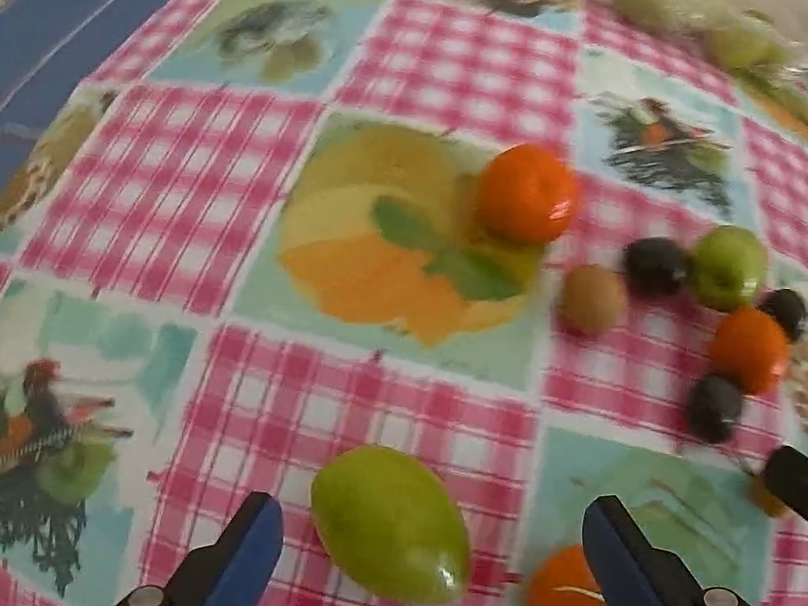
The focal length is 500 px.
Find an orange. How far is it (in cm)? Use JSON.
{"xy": [529, 193], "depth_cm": 17.6}
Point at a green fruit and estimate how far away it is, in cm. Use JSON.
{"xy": [387, 520], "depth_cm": 12.7}
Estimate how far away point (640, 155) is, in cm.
23.4
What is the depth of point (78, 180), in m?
0.19
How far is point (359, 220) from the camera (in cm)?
19.8
